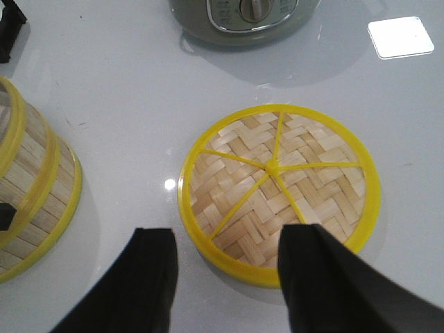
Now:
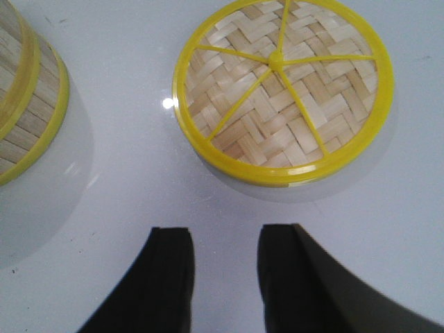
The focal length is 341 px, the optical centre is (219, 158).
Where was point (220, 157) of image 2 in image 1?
[221, 256]
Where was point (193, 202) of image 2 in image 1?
[193, 303]
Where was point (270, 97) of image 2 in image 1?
[267, 199]
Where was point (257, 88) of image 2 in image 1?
[255, 191]
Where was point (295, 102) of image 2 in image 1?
[290, 205]
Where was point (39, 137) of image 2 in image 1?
[49, 233]
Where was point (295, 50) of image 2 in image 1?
[289, 157]
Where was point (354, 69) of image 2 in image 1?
[343, 175]
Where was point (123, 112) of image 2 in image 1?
[130, 209]
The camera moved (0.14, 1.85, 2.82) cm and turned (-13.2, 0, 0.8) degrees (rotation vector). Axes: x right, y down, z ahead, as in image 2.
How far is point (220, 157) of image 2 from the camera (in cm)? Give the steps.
In image 1: (221, 256)
Lens distortion: small
Without the rotation = (221, 256) rotated by (13.2, 0, -0.8) degrees = (222, 175)
Parallax in y = 175 - 157 = 18 px
Pixels from centre = 175 - 158 = 17 px
Depth = (focal length * move down - pixels from centre * move ahead) / parallax = (341 * 1.85 - 17 * 2.82) / 18 = (630.85 - 47.94) / 18 = 582.91 / 18 = 32.4 cm
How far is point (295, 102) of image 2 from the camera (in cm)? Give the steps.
In image 1: (290, 205)
Lens distortion: small
Without the rotation = (290, 205) rotated by (13.2, 0, -0.8) degrees = (290, 125)
Parallax in y = 125 - 102 = 23 px
Pixels from centre = 125 - 158 = -33 px
Depth = (focal length * move down - pixels from centre * move ahead) / parallax = (341 * 1.85 - (-33) * 2.82) / 23 = (630.85 - (-93.06)) / 23 = 723.91 / 23 = 31.5 cm
